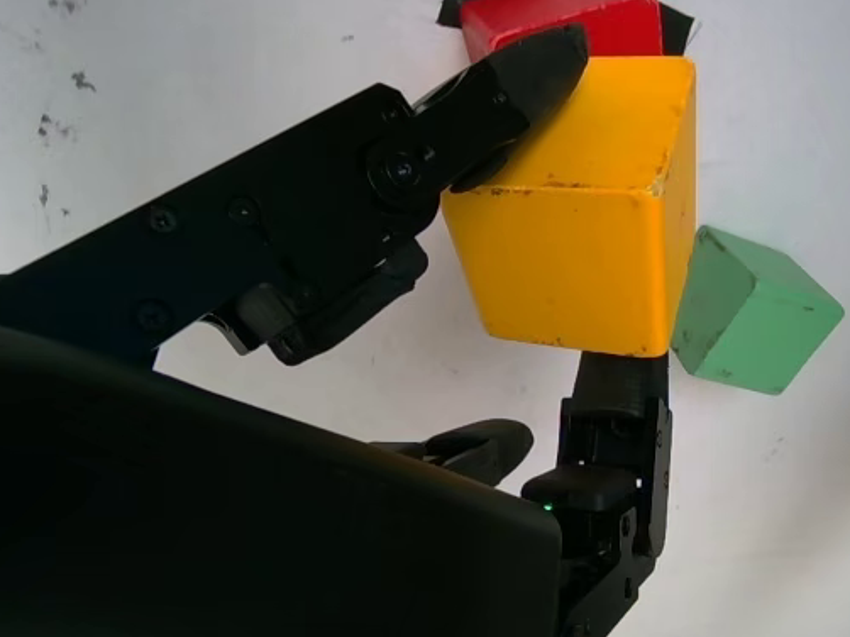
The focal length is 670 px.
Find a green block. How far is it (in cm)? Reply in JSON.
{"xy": [754, 314], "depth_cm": 25.3}
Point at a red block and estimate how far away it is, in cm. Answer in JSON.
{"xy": [612, 7], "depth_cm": 17.2}
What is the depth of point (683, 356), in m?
0.274
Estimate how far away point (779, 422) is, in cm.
37.5
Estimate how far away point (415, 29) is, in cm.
21.2
